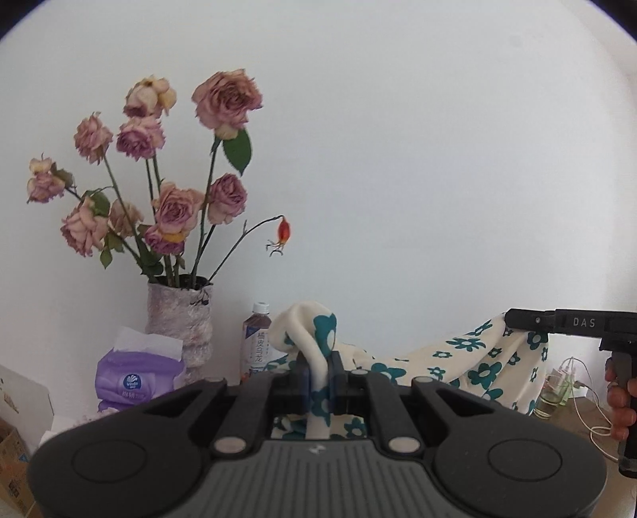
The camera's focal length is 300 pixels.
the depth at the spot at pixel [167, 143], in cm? 50.8
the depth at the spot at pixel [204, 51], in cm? 46.8
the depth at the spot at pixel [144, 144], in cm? 28.1
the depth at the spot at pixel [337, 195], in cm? 58.5
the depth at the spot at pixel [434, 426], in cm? 7.2
